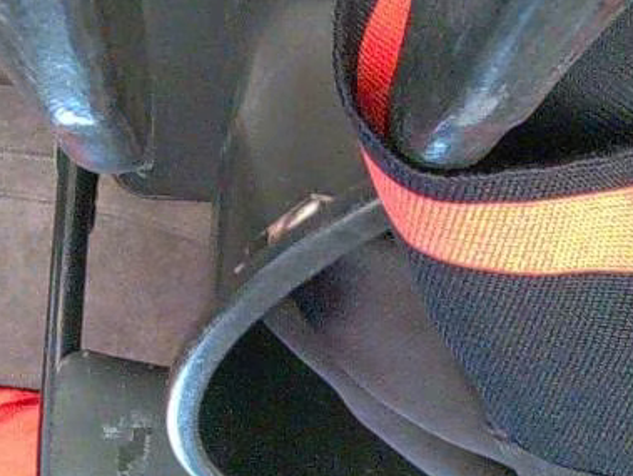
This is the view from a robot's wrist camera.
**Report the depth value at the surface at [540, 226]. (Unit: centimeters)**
9.5 centimeters or so.

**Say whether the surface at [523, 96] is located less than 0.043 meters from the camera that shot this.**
No

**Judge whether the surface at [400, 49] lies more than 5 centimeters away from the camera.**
Yes

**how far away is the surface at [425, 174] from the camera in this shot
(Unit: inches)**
It's 3.8 inches away.

